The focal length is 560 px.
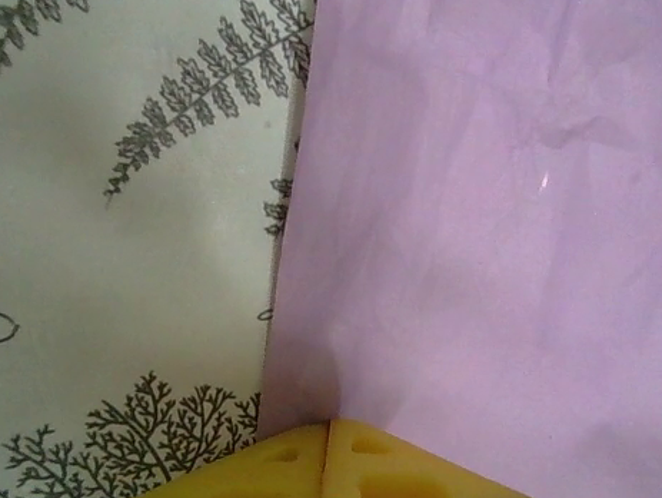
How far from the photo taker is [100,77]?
0.062 meters

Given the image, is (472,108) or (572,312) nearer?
(472,108)

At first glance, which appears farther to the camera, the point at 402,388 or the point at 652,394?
the point at 652,394

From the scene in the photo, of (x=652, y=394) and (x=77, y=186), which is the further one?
(x=652, y=394)

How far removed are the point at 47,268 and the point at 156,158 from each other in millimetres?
18

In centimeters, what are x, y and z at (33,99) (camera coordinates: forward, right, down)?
(5.9, -3.3, -1.6)

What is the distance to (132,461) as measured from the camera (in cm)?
7.7

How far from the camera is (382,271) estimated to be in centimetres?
8.9

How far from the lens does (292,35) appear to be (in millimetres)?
72

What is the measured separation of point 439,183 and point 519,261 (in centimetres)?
2.5

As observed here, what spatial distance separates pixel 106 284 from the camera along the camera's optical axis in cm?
6.9

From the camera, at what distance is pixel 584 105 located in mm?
102

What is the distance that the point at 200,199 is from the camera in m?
0.072

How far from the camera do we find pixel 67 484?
73 mm

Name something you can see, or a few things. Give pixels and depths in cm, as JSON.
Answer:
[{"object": "paper", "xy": [521, 188], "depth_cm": 10.0}]

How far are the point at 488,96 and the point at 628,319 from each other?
6.3 centimetres

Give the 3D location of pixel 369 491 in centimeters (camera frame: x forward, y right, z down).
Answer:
(7.2, 0.5, 3.1)

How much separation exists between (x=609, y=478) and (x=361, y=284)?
0.089m
